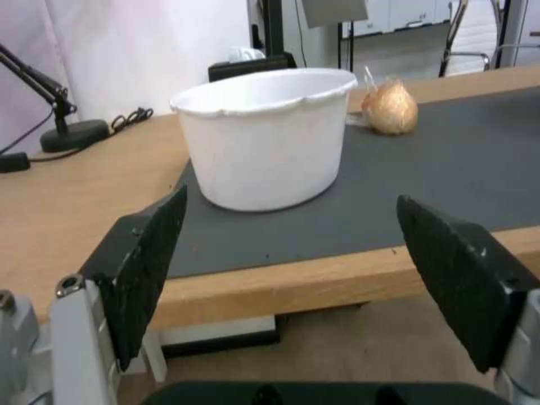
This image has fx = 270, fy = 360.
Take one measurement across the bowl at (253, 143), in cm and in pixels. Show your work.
Actual size ≈ 17.6 cm
Opposite edges: (190, 157), (344, 125)
Size in the image = sqrt((344 - 190)^2 + (157 - 125)^2) = 157 px
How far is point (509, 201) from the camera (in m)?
0.27
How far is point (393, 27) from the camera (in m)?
2.68
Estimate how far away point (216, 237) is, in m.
0.28
